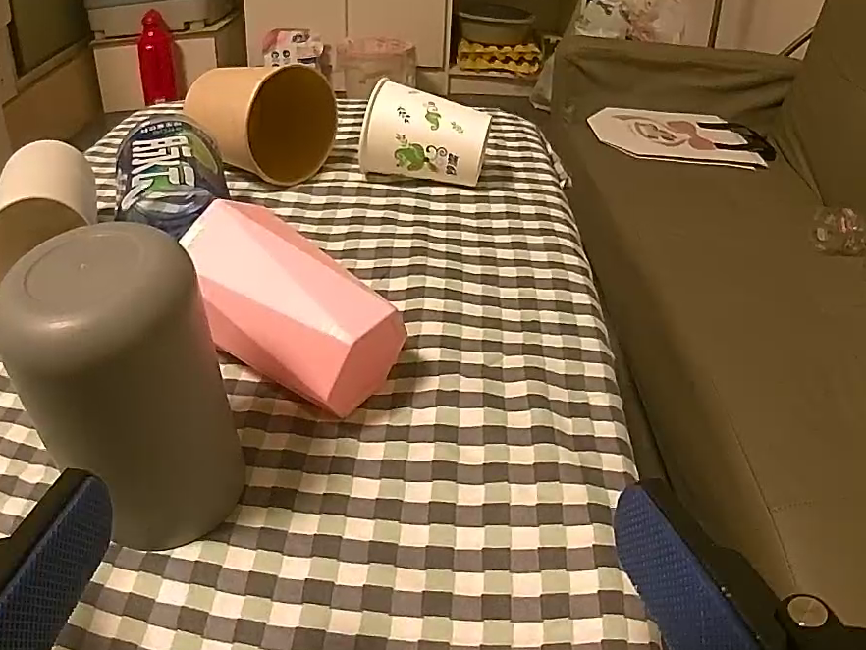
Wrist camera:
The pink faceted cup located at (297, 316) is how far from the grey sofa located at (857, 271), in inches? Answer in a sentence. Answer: The straight-line distance between the grey sofa and the pink faceted cup is 35.1 in.
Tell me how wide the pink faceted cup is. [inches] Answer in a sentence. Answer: The span of the pink faceted cup from edge to edge is 2.3 in.
